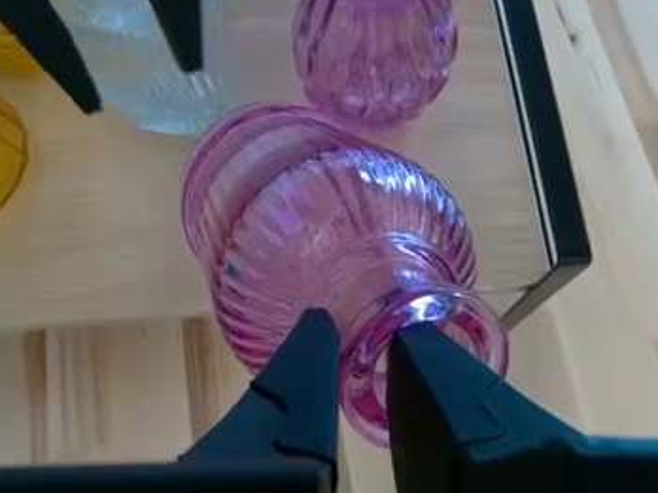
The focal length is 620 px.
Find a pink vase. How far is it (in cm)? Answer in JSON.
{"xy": [326, 227], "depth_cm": 12.4}
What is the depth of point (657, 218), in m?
0.381
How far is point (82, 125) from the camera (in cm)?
27.2
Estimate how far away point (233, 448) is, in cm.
6.0
